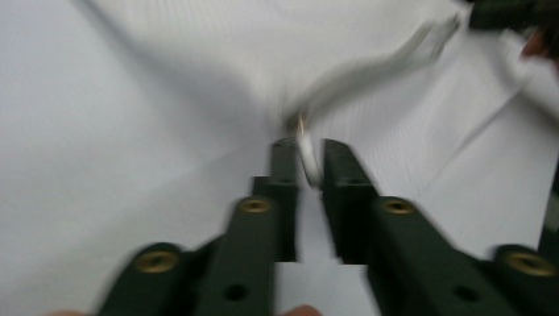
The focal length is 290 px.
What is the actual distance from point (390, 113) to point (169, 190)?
0.599 ft

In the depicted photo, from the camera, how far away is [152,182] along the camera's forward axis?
140 millimetres

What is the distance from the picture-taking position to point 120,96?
161mm

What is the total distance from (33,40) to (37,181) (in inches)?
3.76

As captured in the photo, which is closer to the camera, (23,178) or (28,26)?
(23,178)

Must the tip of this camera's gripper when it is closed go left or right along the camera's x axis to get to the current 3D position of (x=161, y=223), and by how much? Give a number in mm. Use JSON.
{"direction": "left", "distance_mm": 63}

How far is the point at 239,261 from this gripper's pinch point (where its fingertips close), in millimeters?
62

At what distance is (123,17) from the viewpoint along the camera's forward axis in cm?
19.7

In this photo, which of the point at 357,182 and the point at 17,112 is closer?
the point at 357,182

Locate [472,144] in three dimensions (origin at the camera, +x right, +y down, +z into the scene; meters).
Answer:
(0.170, -0.012, 0.251)

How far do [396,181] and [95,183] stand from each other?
17.7cm

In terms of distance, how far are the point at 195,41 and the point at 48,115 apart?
10.6cm

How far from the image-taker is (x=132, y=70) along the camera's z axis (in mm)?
175

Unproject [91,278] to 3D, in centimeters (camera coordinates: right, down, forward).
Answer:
(-7.3, 4.7, 11.0)

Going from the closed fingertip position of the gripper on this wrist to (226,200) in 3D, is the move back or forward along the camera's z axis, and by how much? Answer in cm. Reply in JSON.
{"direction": "forward", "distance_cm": 2.6}

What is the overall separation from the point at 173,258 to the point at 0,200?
0.348 ft

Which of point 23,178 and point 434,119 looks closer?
point 23,178

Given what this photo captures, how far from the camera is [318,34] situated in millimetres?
268

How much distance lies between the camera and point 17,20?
16.9 centimetres

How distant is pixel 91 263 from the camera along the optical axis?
113 mm

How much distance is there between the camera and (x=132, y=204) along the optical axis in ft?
0.429

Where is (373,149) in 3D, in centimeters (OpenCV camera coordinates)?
(6.8, -0.6, 20.6)

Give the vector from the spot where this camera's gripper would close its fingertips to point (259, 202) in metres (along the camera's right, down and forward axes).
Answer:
(-0.015, 0.004, -0.039)

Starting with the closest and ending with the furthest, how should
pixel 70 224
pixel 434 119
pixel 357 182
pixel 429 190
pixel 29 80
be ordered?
pixel 357 182 < pixel 70 224 < pixel 29 80 < pixel 429 190 < pixel 434 119

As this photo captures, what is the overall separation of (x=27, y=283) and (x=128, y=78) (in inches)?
4.54

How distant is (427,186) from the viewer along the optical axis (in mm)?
202

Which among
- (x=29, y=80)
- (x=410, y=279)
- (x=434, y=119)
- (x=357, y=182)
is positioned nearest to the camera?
(x=410, y=279)
